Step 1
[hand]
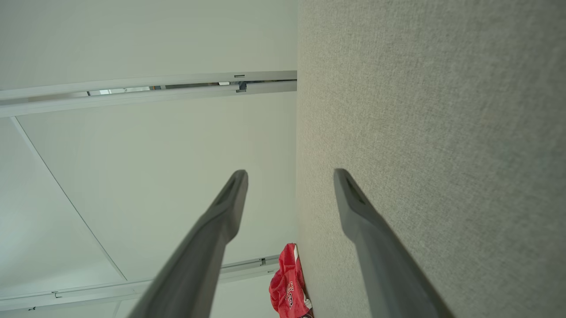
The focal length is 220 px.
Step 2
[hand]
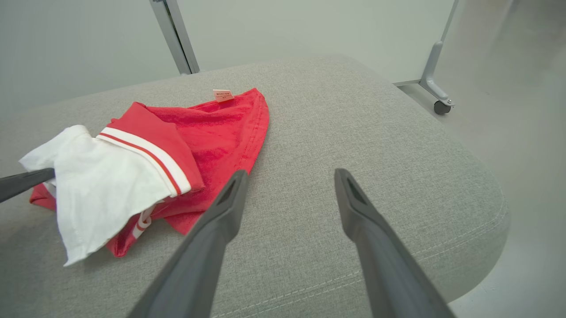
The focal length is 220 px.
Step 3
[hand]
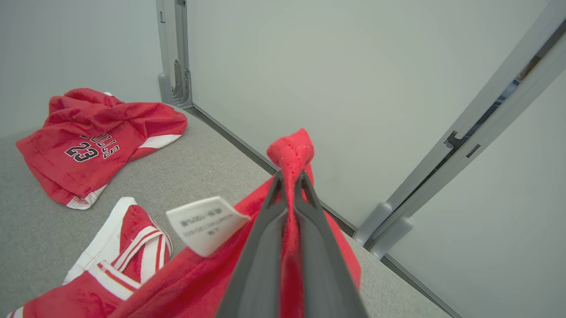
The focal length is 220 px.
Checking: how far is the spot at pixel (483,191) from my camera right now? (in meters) 0.460 m
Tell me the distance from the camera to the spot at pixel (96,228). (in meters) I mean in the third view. 0.272 m
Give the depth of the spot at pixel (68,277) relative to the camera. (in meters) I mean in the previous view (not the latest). 0.197 m
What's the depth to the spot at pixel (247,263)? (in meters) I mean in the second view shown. 0.204 m
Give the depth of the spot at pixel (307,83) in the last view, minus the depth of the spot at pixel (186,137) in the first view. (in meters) -0.234 m
